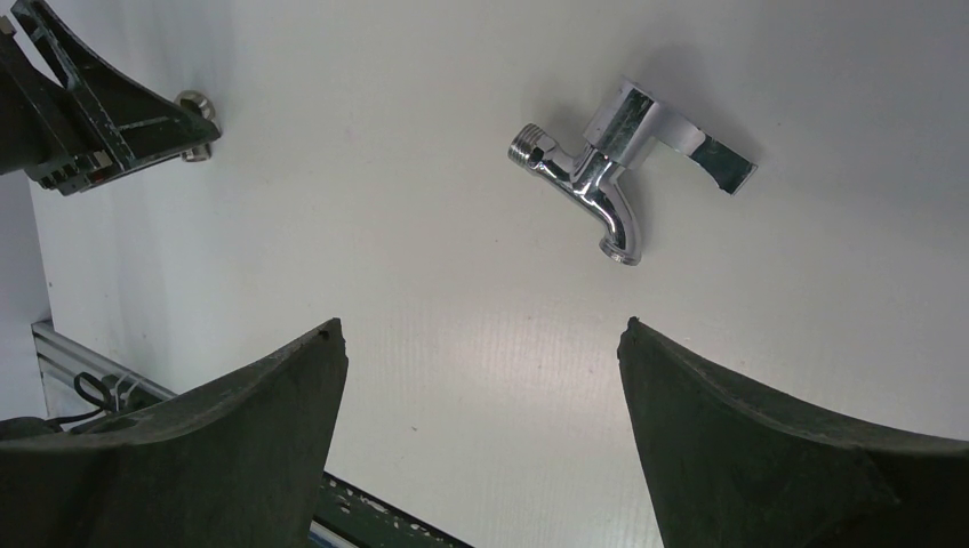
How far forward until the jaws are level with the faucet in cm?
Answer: 9.0 centimetres
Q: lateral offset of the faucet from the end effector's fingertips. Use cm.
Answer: Right 6.0 centimetres
